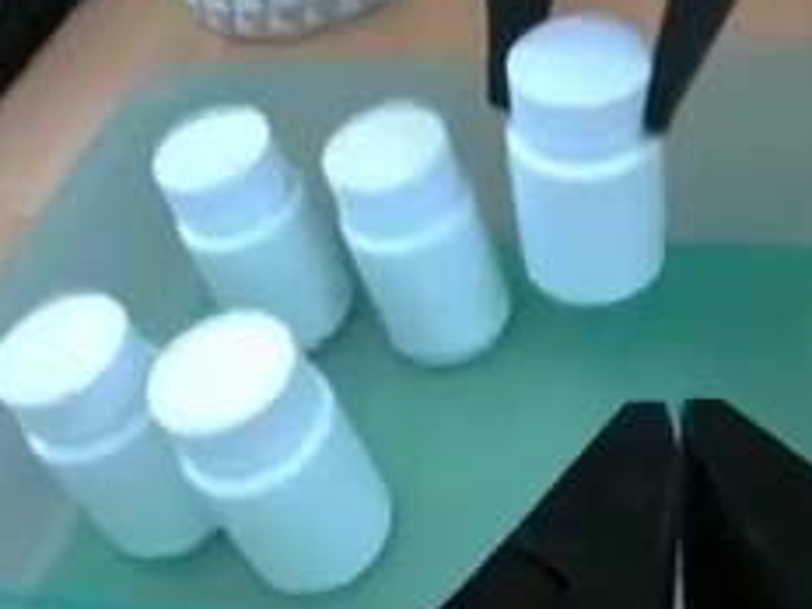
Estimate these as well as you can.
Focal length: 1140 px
Input: Which way sideways should the bottle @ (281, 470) move so that it sits halfway across the photo horizontally?
Output: Right
Input: In this image, would the cap @ (582, 54) be right or left of the bottle?
Output: Right
Input: In screen terms, is the cap @ (582, 54) up or down from the bottle?
Output: Up
Input: So the gripper opens to 17mm. Is the cap @ (582, 54) too wide for it? Reply YES or NO.
Output: YES
Input: Looking at the gripper camera image, is the bottle narrower than 21mm? Reply YES or NO.
Output: NO
